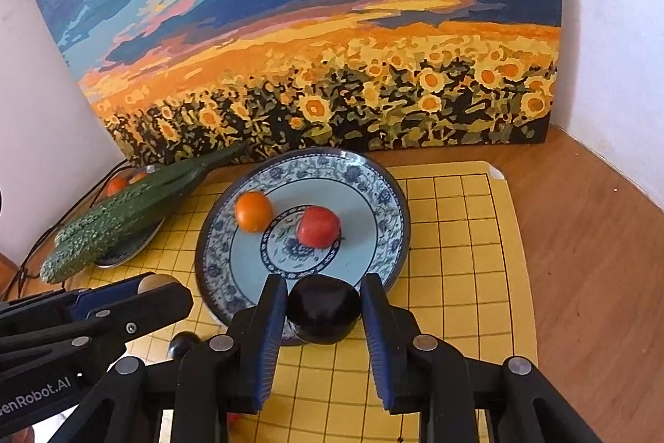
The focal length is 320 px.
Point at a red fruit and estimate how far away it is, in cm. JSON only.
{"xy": [317, 230], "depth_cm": 22.4}
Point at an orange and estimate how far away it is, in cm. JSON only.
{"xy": [254, 210], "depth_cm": 25.0}
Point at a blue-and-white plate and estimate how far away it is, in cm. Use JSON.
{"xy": [234, 261], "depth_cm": 25.3}
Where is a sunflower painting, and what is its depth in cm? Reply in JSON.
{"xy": [283, 2], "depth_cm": 20.3}
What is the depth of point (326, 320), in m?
0.109
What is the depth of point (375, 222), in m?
0.240
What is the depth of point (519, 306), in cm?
17.5
